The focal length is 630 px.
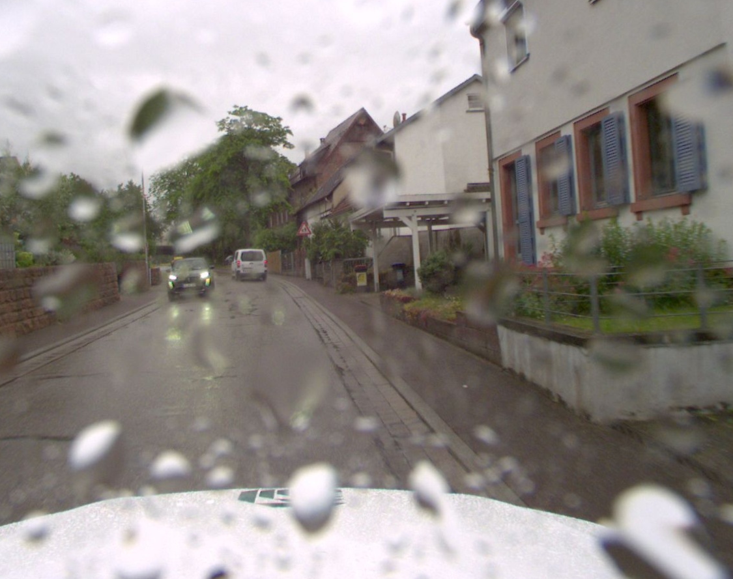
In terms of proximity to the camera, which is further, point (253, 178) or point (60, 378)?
point (253, 178)

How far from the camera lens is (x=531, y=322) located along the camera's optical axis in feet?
21.8

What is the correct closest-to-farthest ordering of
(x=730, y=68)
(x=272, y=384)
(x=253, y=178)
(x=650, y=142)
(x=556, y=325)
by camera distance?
(x=556, y=325), (x=272, y=384), (x=730, y=68), (x=650, y=142), (x=253, y=178)

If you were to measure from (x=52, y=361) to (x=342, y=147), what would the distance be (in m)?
62.9

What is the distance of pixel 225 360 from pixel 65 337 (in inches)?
211

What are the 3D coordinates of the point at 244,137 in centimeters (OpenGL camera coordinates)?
(-1210, 1471, -5983)

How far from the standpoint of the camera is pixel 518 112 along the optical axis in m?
13.6

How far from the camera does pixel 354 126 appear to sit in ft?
232

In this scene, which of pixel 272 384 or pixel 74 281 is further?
pixel 74 281

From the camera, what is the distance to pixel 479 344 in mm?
8682

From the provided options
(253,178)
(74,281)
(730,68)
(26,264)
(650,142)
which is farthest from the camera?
(253,178)

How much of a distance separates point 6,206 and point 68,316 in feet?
13.5

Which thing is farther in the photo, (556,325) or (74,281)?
(74,281)

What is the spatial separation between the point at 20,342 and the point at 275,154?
51.2m

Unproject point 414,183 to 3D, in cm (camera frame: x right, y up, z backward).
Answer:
(181, 433, -2644)

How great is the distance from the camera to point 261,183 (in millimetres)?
64273

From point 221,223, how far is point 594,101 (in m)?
60.1

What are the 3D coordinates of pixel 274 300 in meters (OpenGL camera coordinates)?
(-3.03, -0.34, -20.05)

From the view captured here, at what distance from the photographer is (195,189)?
73573mm

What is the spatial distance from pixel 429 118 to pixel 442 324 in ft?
58.4

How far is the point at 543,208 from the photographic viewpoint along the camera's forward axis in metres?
12.9

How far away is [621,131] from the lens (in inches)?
387

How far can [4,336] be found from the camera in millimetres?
11666
